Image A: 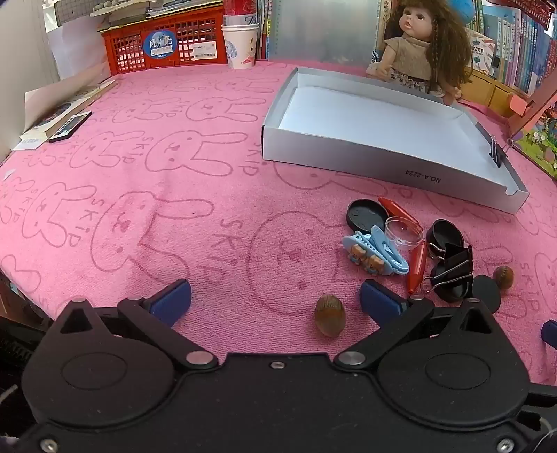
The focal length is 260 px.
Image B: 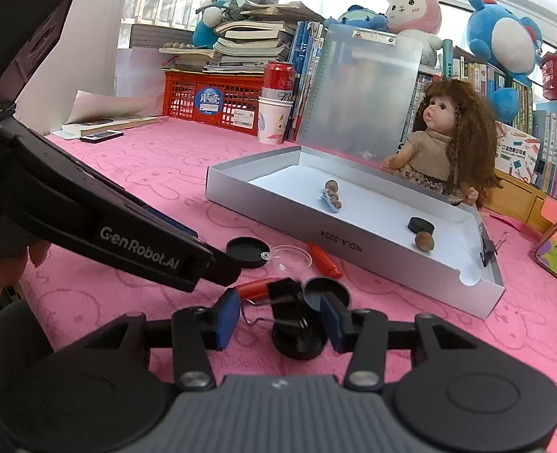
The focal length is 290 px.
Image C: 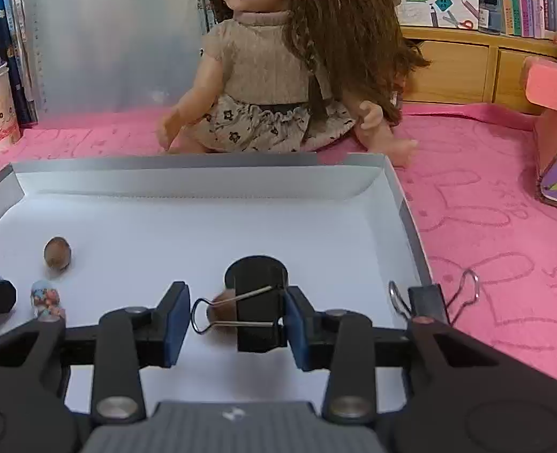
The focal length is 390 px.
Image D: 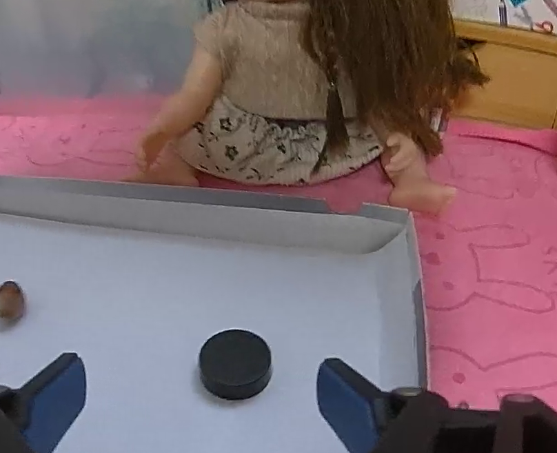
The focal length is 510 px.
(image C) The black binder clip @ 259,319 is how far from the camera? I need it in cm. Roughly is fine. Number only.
15
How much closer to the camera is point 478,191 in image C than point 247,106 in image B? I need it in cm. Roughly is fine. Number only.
38
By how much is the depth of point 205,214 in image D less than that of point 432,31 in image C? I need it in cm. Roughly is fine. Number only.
6
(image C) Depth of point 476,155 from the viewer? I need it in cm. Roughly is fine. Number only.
33
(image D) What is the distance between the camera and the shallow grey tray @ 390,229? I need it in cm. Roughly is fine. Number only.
28
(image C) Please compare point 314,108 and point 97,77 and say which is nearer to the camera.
point 314,108
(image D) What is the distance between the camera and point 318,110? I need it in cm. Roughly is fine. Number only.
33
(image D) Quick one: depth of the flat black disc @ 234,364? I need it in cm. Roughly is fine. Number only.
22
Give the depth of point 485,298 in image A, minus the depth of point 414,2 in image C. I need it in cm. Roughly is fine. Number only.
-21
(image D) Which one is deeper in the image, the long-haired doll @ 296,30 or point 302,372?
long-haired doll @ 296,30
